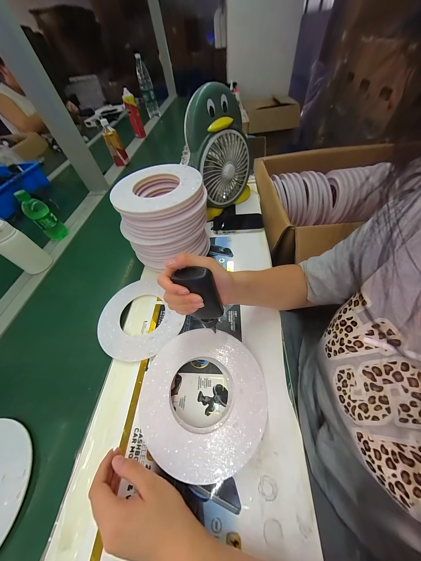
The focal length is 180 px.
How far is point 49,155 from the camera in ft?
4.606

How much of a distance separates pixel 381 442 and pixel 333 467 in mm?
174

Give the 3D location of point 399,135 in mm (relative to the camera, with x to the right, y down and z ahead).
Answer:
(1360, -1046, 1310)

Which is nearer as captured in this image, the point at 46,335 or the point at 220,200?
the point at 46,335

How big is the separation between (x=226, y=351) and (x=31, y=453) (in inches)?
13.93

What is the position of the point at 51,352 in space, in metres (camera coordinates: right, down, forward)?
(-0.363, 0.166, 0.415)

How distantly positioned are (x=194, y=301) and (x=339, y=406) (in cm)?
27.2

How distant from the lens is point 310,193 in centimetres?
65.1

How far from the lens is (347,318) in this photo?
27.5 centimetres

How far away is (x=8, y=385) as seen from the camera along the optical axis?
359 millimetres

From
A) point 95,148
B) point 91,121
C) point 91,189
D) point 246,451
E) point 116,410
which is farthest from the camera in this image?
point 91,121

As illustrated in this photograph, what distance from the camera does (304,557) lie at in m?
0.212

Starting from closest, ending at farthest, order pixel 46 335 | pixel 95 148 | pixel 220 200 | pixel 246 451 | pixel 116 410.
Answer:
pixel 246 451
pixel 116 410
pixel 46 335
pixel 220 200
pixel 95 148

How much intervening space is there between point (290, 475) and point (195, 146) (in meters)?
0.657

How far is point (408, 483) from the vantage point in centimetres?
18.4

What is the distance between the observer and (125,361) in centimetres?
35.3

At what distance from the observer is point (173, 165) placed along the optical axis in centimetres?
44.0

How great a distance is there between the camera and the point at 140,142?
1.113 m

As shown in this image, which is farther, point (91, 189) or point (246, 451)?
point (91, 189)

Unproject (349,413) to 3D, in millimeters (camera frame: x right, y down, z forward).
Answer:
(191, 182, 249)

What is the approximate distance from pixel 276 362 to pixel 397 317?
0.614 feet

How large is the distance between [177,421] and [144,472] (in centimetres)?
6.2

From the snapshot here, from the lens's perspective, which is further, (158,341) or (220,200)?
(220,200)
